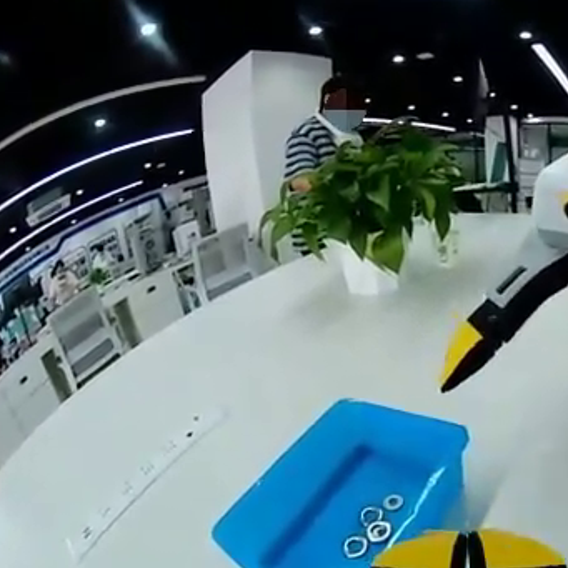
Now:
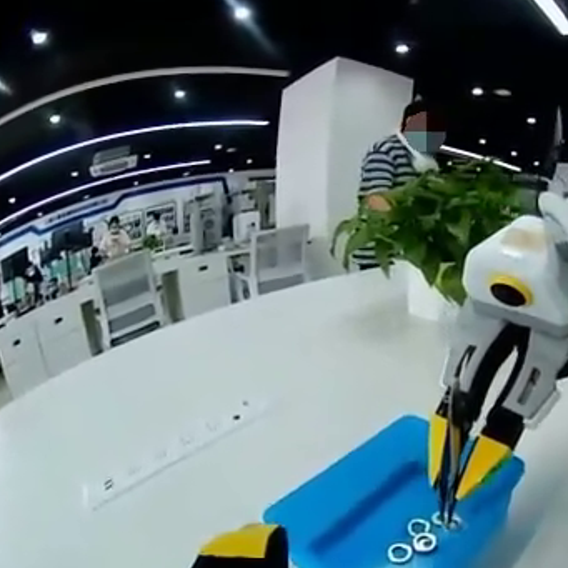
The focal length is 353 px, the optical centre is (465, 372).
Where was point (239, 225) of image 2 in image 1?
[179, 238]
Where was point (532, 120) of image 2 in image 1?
[458, 79]
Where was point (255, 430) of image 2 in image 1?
[209, 443]
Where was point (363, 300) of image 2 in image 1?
[304, 287]
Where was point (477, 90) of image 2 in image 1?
[398, 58]
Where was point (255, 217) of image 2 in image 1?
[194, 226]
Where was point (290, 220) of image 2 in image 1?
[229, 221]
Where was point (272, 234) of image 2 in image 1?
[214, 238]
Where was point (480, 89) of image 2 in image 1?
[401, 56]
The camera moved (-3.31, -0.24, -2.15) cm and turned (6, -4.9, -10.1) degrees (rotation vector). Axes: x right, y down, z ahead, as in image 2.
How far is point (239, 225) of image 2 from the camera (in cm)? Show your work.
Match in image 1: (179, 238)
Lens distortion: too large to triangulate
Depth ≈ 265.0 cm
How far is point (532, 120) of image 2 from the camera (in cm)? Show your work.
Match in image 1: (458, 79)
Lens distortion: too large to triangulate
Depth ≈ 401.2 cm
